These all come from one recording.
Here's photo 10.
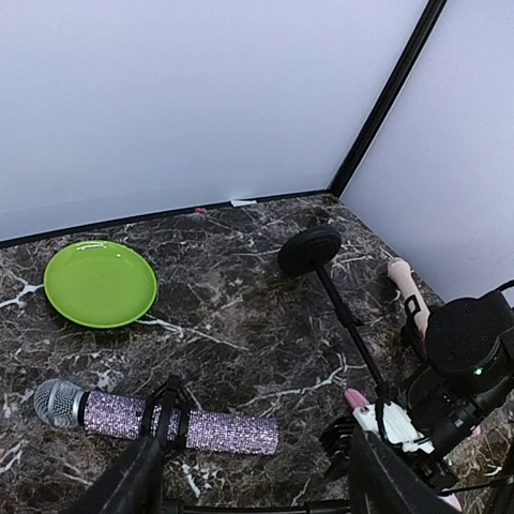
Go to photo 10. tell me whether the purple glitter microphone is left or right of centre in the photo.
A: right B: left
B
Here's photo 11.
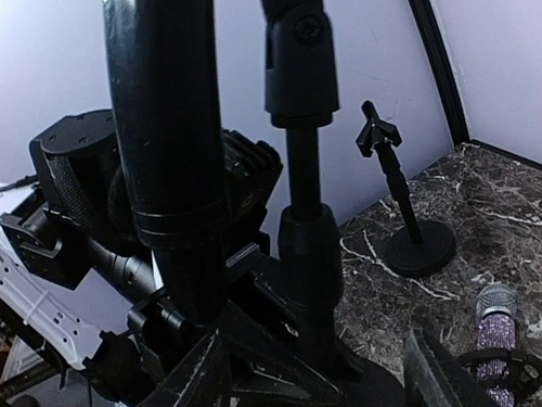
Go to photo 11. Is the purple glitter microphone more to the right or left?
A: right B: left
A
